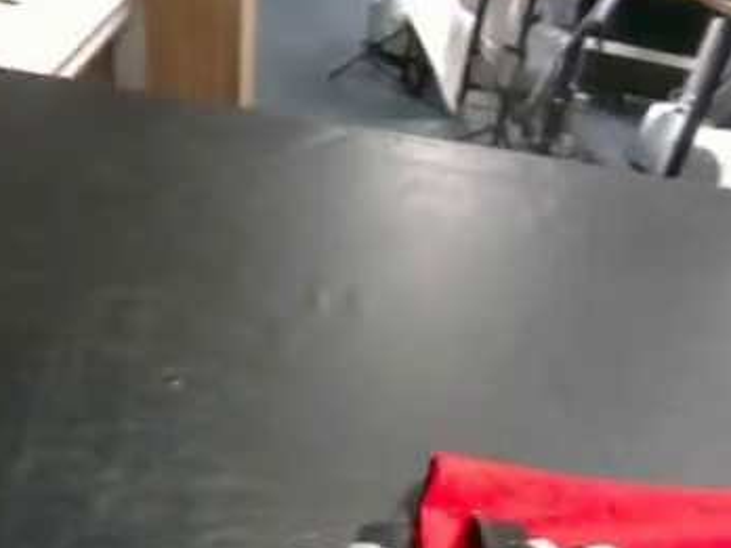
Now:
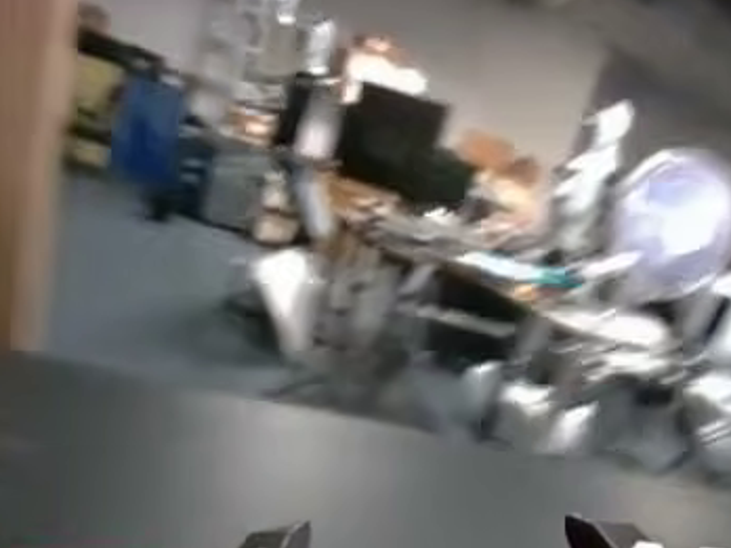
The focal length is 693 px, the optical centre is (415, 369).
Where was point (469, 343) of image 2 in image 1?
[647, 80]
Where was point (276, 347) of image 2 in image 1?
[432, 96]
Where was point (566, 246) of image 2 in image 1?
out of view
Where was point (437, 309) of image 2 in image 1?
[605, 40]
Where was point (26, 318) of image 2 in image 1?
[244, 78]
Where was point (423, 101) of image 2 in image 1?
out of view
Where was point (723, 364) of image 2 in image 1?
out of view
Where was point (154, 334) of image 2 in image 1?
[306, 90]
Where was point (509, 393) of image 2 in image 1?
[698, 137]
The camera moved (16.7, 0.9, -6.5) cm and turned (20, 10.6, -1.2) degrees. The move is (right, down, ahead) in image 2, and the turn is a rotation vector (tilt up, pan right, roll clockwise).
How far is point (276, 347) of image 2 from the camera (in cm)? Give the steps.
In image 1: (432, 96)
Lens distortion: small
With the camera's turn undone = (432, 96) rotated by (-20, -10.6, 1.2) degrees = (308, 349)
Shift in x = 308 - 276 = 32 px
Pixels from centre = 308 - 415 = -107 px
Depth = (focal length * move right - pixels from centre * move ahead) / shift = (693 * 16.7 - (-107) * (-6.5)) / 32 = (11573.1 - 695.5) / 32 = 10877.6 / 32 = 339.9 cm
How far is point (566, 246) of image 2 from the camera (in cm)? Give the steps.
In image 1: out of view, so can't triangulate
Estimated depth: about 302.0 cm
